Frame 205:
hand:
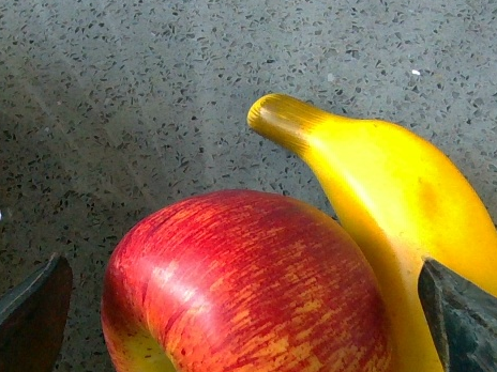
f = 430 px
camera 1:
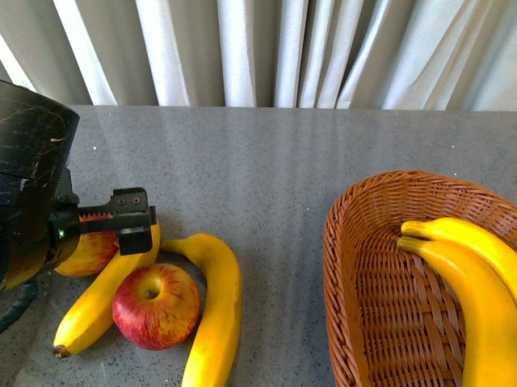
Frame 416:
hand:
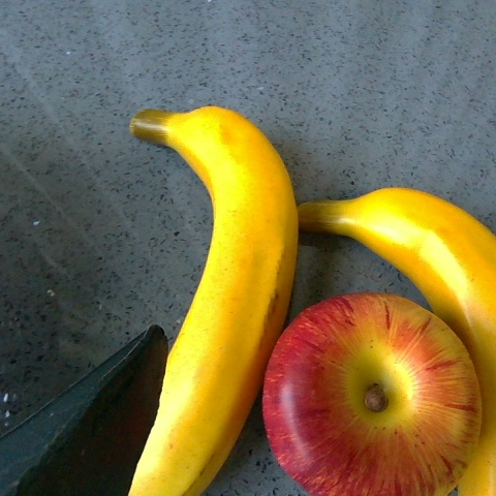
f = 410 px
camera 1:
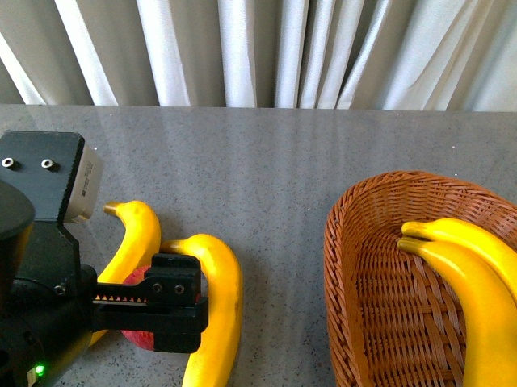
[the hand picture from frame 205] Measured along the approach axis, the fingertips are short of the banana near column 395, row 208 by 3 cm.
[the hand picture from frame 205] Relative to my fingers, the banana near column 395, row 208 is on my right.
